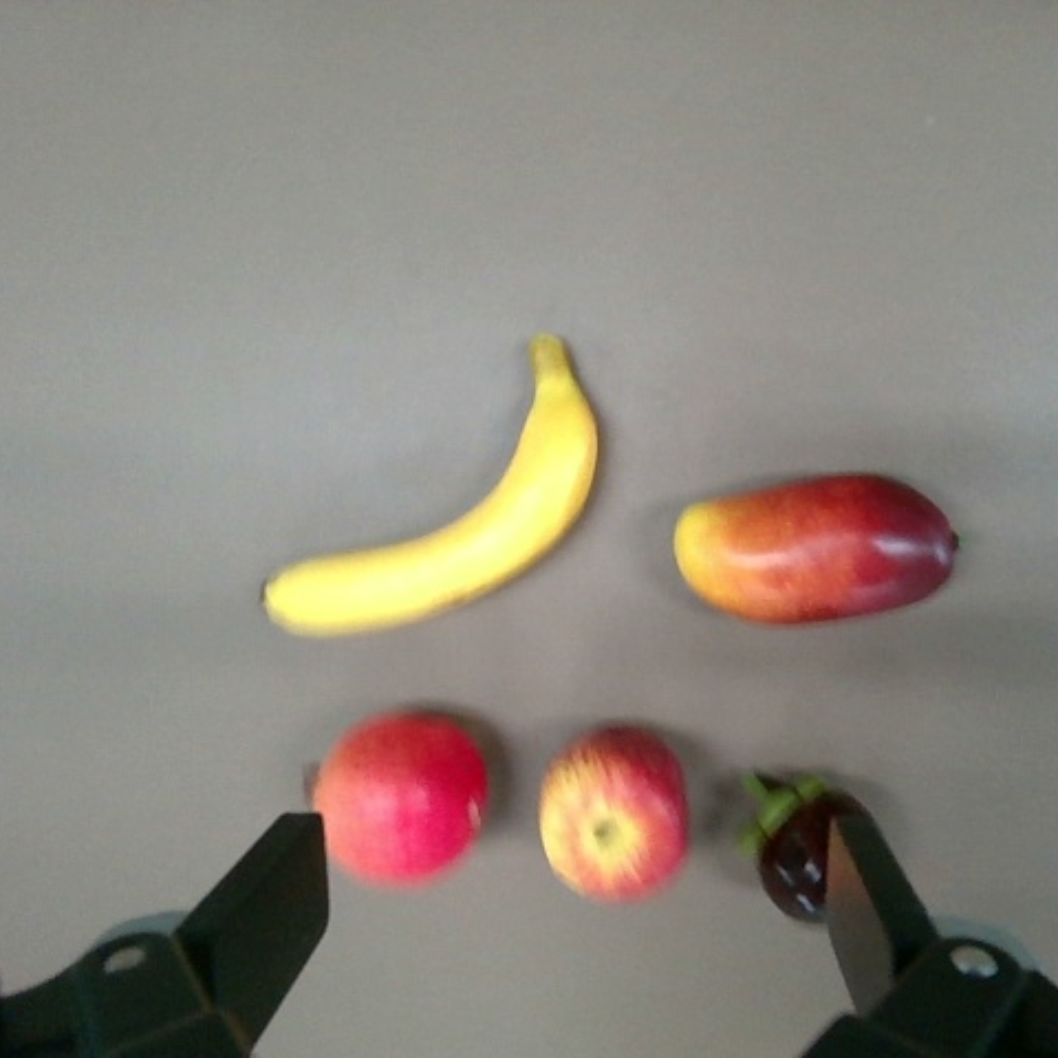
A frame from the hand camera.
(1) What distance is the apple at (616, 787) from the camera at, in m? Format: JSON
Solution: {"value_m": 0.373}
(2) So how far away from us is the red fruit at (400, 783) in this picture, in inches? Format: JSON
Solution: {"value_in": 14.9}
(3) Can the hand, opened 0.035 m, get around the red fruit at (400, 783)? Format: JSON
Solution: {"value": false}
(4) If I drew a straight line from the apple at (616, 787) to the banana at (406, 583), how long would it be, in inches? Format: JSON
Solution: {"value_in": 5.3}
